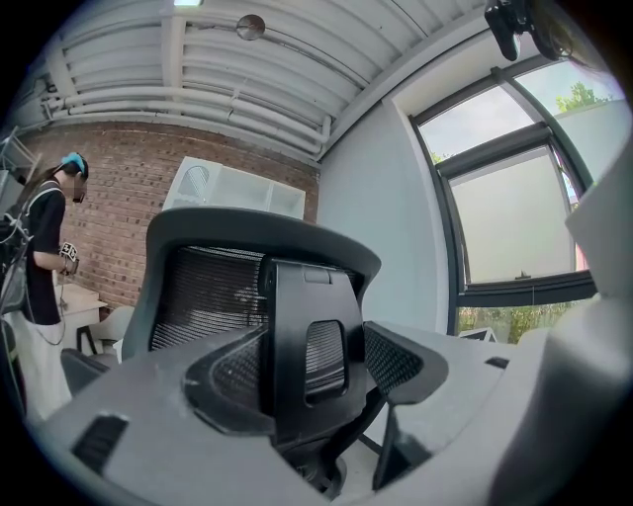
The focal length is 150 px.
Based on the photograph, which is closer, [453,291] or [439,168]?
[453,291]

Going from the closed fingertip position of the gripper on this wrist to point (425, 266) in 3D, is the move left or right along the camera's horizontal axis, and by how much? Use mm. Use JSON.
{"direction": "right", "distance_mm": 507}

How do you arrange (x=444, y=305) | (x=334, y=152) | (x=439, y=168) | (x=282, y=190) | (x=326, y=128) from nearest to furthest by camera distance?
(x=444, y=305) → (x=439, y=168) → (x=282, y=190) → (x=326, y=128) → (x=334, y=152)

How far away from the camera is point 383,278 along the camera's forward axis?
2.721 ft

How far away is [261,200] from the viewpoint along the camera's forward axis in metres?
1.24

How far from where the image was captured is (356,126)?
50.68 inches

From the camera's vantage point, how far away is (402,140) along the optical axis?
31.62 inches

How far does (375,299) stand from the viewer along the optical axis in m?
0.85

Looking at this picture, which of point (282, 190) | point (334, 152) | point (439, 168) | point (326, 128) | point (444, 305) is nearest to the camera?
point (444, 305)

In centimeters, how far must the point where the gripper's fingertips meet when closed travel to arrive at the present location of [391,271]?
79.5

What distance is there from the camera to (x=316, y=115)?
1382 millimetres

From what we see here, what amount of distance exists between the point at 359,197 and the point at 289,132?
1.03m

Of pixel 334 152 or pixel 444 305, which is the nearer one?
pixel 444 305

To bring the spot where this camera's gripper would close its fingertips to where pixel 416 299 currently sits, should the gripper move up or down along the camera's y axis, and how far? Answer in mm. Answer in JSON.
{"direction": "down", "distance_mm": 183}

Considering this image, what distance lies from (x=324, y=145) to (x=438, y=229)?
4.725ft

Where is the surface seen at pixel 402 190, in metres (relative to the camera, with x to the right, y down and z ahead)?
(0.503, -0.367, 0.791)

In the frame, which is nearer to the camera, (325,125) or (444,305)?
(444,305)

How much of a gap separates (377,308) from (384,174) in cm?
89.4

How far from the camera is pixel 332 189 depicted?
148.9 cm

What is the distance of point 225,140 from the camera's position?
1.23 m

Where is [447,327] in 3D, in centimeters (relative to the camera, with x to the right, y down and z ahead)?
(73.5, 43.5, 63.6)

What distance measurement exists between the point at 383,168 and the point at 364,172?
196 mm

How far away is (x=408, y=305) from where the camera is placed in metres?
0.66

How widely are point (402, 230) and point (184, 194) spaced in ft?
4.56

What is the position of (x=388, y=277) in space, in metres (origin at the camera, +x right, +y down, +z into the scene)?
(0.400, 0.148, 0.801)

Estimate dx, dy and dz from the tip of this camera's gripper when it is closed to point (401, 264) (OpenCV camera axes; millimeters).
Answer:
(439, 17, 634)

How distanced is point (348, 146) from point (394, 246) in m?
1.21
